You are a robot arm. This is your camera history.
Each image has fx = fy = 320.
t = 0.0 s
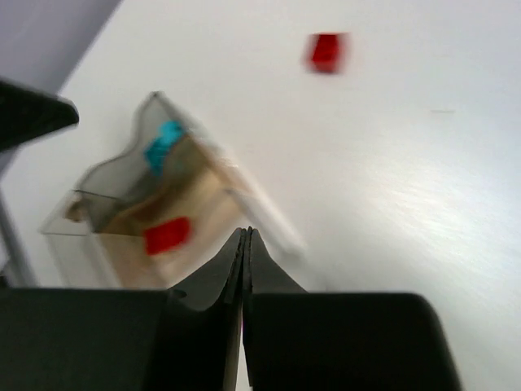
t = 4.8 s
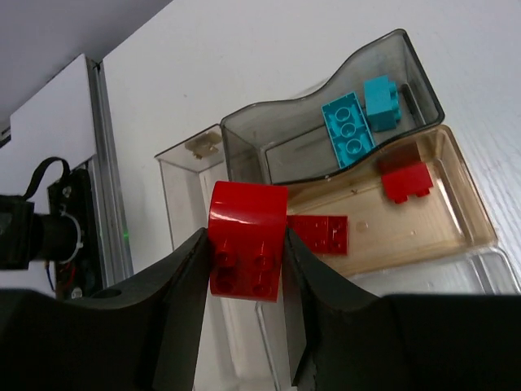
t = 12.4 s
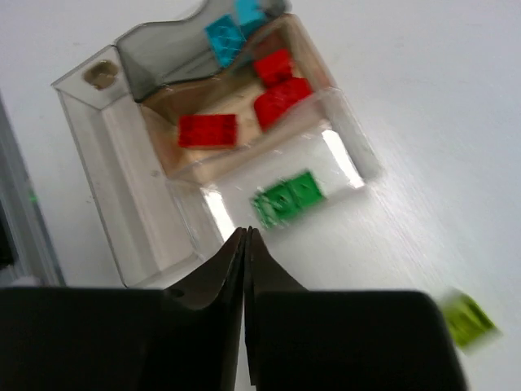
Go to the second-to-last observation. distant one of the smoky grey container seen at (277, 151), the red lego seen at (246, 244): the smoky grey container
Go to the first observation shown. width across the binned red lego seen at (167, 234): 3.3 centimetres
